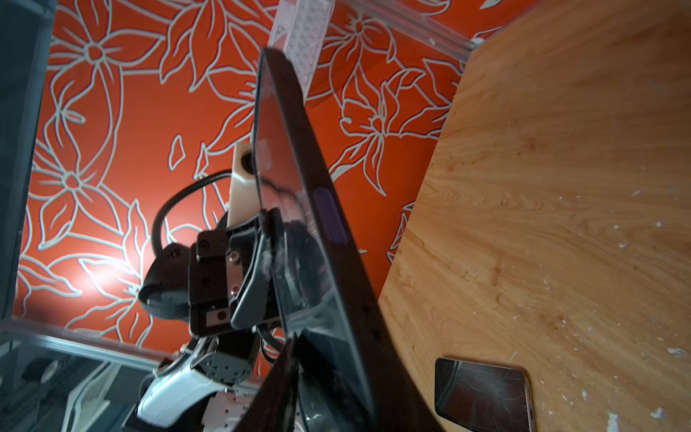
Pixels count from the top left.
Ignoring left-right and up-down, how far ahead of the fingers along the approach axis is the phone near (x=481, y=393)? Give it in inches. 4.3 in.
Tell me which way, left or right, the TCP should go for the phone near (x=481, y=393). Right.
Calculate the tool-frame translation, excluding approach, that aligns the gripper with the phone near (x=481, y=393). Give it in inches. Right: 7.1 in, then down: 9.4 in.
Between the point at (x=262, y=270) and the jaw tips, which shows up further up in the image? The point at (x=262, y=270).
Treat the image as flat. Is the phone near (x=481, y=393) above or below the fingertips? Below.
